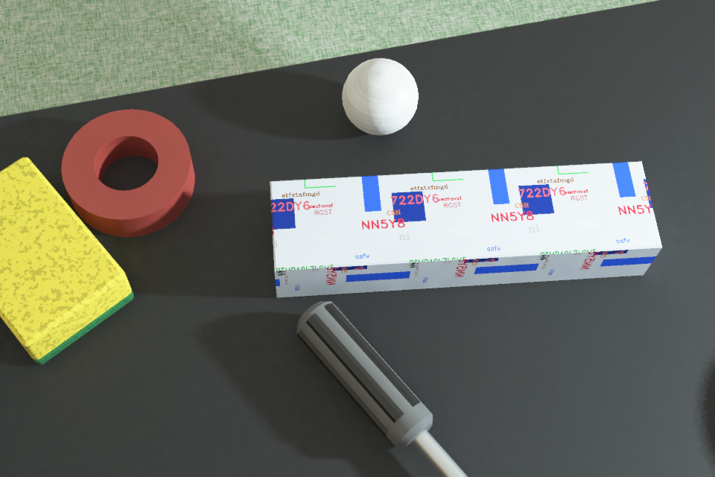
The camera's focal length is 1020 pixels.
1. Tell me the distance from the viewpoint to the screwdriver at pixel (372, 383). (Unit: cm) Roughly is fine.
46cm
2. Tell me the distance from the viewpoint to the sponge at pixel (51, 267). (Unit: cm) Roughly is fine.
47cm
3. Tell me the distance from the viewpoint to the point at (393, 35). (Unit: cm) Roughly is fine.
173cm
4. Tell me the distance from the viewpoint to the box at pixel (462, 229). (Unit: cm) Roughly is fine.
48cm
